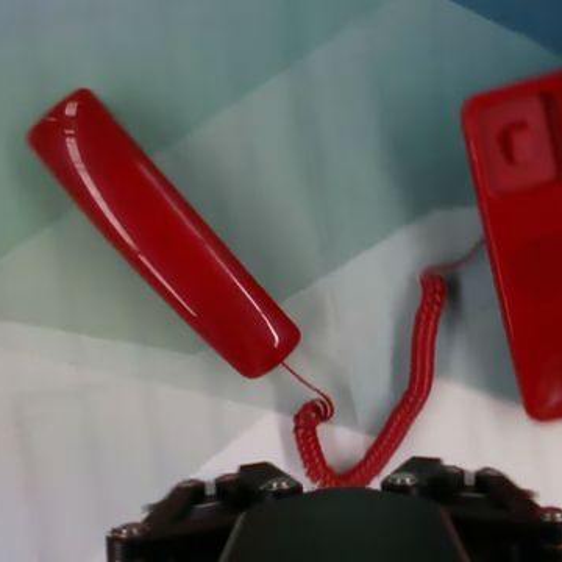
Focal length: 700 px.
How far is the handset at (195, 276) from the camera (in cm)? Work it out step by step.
Real size ≈ 19.4 cm
Endpoints: (50, 109), (275, 367)
Size in pixels = √((275 − 50)² + (367 − 109)²) = 342 px
Depth = focal length × real size / size in pixels = 700 × 19.4 / 342 = 39.7 cm
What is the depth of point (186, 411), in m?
0.444
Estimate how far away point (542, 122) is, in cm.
38.6
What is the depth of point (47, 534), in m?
0.448
